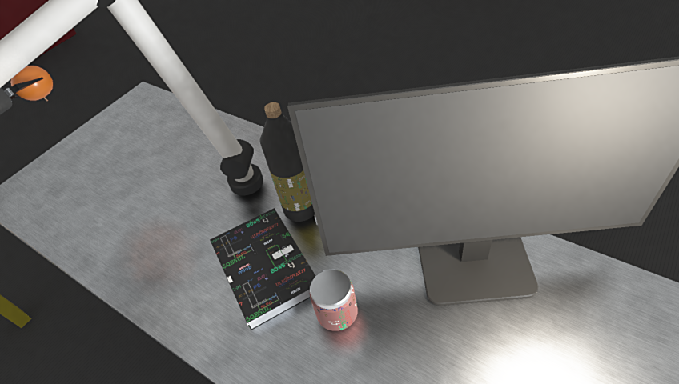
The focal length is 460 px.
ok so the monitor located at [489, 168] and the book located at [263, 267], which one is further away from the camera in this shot the book
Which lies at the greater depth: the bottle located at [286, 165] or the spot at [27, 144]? I'd go with the spot at [27, 144].
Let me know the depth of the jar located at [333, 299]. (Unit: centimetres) About 82.8 centimetres from the camera.
